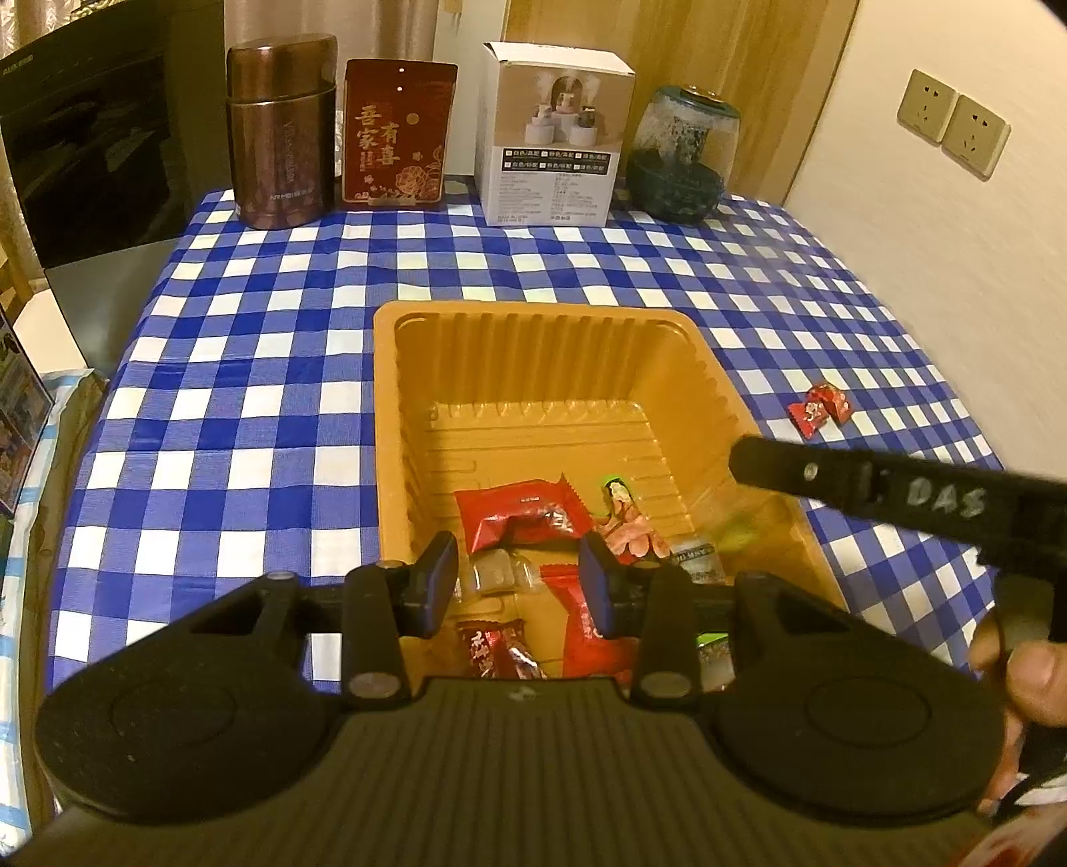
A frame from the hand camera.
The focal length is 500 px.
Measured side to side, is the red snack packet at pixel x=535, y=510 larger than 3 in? No
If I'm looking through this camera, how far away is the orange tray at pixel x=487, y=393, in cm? 33.1 cm
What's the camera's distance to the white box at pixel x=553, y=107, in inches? 15.9 in
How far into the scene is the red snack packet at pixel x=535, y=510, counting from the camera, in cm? 25.1 cm
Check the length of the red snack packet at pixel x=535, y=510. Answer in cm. 6.4 cm
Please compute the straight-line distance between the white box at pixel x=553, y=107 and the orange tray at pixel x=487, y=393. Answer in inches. 11.6 in
